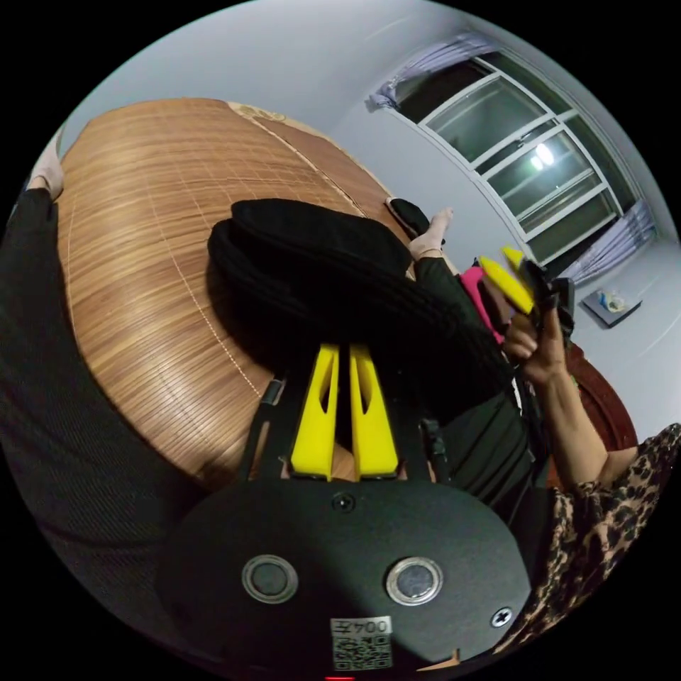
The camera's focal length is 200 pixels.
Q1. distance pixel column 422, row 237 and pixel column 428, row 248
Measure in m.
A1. 0.089 metres

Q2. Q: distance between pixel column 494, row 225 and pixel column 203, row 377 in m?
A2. 2.758 metres

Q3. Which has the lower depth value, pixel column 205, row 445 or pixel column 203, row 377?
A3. Pixel column 205, row 445

